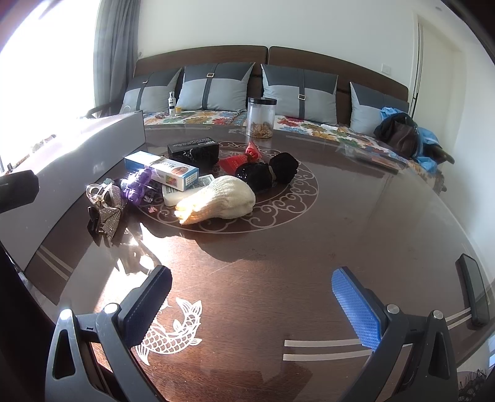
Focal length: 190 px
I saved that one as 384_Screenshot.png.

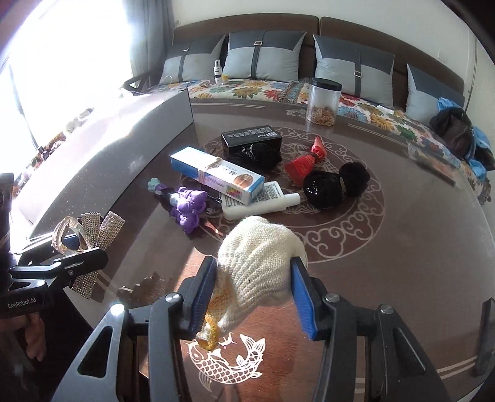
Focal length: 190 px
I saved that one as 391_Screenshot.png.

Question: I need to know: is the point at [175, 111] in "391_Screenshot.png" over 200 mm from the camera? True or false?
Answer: true

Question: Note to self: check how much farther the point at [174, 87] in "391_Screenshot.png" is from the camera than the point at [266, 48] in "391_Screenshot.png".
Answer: ~194 mm

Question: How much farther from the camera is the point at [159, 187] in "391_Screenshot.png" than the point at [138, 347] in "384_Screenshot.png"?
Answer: 148 mm

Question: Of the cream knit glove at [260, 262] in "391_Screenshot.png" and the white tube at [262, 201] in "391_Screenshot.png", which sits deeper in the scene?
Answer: the white tube

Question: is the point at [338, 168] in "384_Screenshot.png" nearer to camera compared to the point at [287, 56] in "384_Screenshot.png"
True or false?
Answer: true

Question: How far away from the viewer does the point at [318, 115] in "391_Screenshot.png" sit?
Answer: ~428 mm

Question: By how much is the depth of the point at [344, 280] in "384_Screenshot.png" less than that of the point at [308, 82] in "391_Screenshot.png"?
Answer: 910 mm

